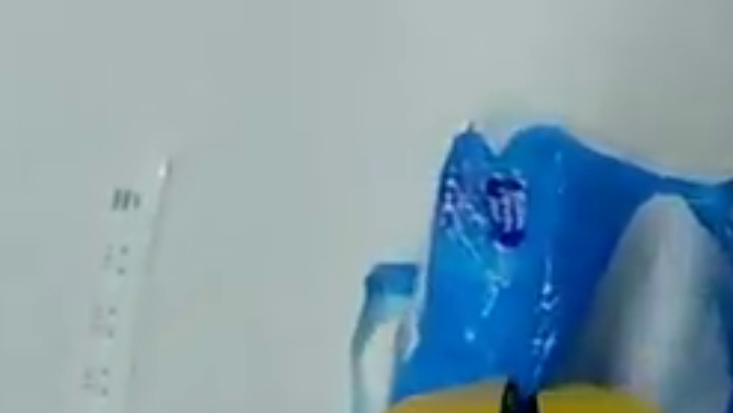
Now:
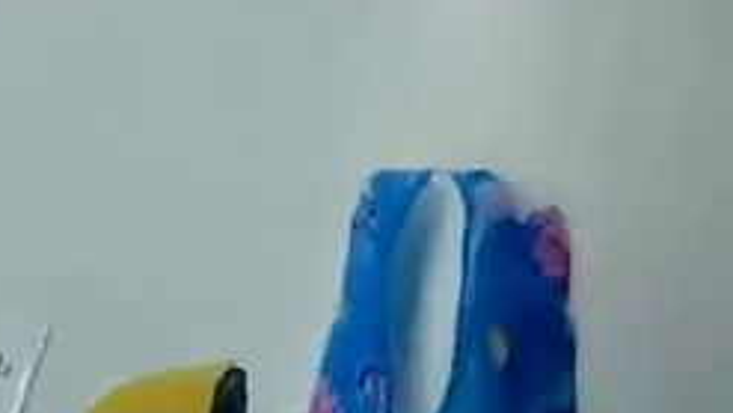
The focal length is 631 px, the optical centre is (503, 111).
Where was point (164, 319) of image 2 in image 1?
[273, 131]
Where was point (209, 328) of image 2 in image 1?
[312, 133]
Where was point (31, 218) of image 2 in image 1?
[138, 69]
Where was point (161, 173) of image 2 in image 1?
[254, 11]
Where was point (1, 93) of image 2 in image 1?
out of view
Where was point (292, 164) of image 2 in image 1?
out of view
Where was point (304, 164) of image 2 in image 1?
out of view
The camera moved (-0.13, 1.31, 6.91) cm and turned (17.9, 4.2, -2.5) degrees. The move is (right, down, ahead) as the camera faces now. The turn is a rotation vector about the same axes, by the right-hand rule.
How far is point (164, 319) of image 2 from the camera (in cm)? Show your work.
In image 1: (273, 131)
Lens distortion: too large to triangulate
Depth by eye ~ 27.3 cm
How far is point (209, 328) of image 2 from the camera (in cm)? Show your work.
In image 1: (312, 133)
Lens distortion: too large to triangulate
Depth by eye ~ 27.1 cm
